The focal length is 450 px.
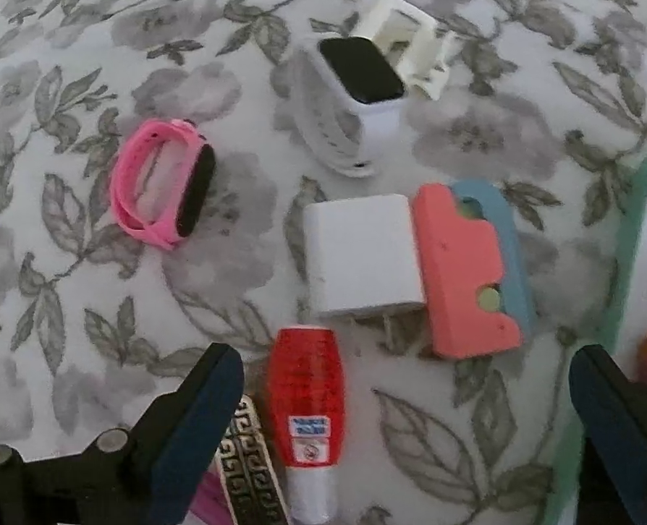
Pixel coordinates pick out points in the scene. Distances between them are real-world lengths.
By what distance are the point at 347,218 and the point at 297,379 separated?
6.2 centimetres

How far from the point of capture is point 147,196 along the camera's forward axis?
210mm

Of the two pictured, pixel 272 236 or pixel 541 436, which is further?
pixel 272 236

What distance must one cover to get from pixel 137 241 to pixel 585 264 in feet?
0.688

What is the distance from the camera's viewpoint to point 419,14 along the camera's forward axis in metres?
0.195

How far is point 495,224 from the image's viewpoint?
168 millimetres

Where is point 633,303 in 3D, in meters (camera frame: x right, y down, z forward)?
(0.136, 0.021, 0.163)

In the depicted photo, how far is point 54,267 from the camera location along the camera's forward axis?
0.206 metres

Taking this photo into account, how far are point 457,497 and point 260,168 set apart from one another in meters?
0.168

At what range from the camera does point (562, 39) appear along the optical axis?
20.8cm

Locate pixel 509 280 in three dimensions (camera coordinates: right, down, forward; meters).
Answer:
(0.071, 0.008, 0.160)

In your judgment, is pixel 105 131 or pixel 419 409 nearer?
pixel 419 409

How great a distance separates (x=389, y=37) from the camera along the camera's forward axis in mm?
192

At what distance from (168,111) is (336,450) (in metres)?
0.187

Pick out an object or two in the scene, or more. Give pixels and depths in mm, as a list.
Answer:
- teal-rimmed tray [629, 238]: 157 mm

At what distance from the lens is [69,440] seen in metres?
0.179

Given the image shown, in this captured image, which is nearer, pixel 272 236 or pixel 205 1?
pixel 272 236

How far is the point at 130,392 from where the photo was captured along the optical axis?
7.20 inches
